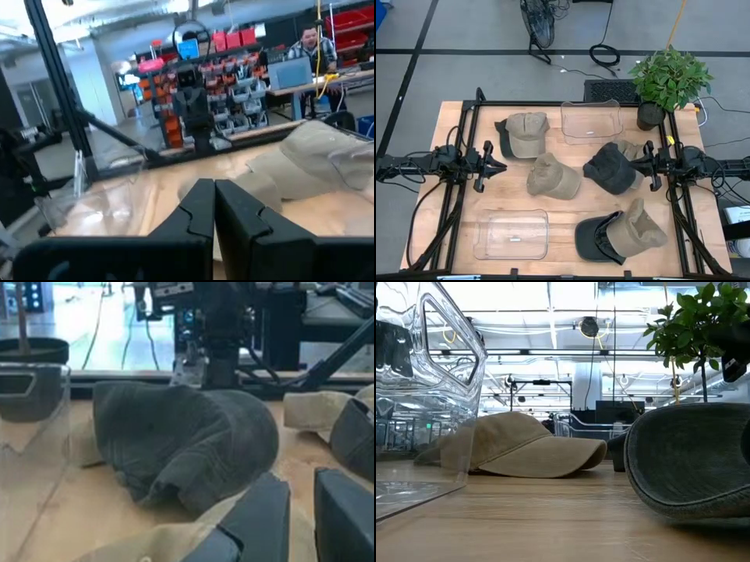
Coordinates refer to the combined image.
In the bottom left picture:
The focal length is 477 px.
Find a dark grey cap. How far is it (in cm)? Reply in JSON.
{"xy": [191, 439], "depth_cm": 45.1}
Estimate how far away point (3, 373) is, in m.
0.56
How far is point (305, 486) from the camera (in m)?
0.50
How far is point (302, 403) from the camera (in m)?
0.61
